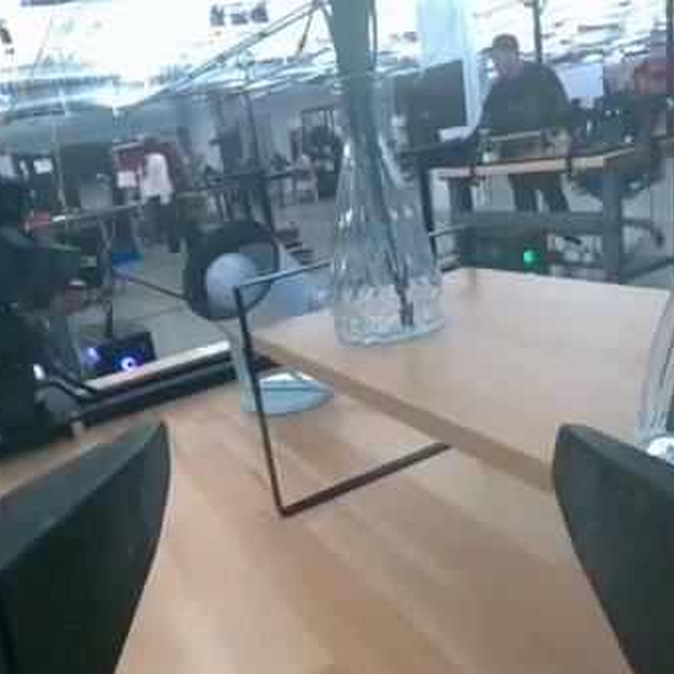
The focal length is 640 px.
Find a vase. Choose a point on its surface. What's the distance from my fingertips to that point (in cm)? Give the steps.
Where the fingertips would meet: pixel (363, 458), depth: about 10.9 cm
Vase: pixel (384, 265), depth: about 36.4 cm
Ahead = object depth - fingertip depth = 36.4 - 10.9 = 25.5 cm
Right of the fingertips: about 3.7 cm
Down from the fingertips: about -6.7 cm
Straight-line distance = sqrt(ahead^2 + right^2 + down^2) = sqrt(25.5^2 + 3.7^2 + (-6.7)^2) = 26.6 cm
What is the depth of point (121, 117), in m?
3.792
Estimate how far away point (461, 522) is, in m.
0.443
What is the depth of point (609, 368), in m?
0.282
